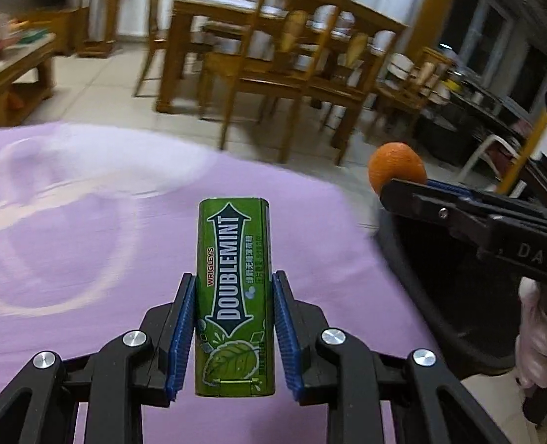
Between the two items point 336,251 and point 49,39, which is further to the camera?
point 49,39

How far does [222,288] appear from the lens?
10.5 cm

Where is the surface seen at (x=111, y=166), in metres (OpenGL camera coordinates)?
(-0.136, 0.046, -0.228)

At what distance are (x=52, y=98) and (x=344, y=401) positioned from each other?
2.27m

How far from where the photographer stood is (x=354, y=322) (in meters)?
0.20

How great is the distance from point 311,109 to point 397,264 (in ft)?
8.38

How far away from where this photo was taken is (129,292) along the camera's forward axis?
0.17 meters

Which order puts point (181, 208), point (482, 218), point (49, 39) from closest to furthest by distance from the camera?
point (482, 218), point (181, 208), point (49, 39)

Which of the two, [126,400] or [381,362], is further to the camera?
[381,362]

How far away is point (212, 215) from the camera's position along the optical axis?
4.70 inches

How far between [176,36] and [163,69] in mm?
223

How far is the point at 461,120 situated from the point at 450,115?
14.8 cm

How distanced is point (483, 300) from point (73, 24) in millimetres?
3402

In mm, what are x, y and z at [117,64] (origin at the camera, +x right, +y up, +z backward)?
(-1358, 1409, -2189)

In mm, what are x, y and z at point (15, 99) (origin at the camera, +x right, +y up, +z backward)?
(-1431, 690, -1145)

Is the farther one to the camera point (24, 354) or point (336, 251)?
point (336, 251)

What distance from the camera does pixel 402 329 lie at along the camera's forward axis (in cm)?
20.6

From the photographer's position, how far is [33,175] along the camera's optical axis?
0.19 meters

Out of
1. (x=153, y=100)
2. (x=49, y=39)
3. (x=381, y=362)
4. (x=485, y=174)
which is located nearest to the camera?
(x=381, y=362)

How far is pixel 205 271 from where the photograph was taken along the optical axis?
0.11 meters

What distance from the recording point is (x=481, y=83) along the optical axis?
3.61 m

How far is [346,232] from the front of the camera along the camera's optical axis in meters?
0.26

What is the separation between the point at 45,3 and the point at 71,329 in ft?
11.17
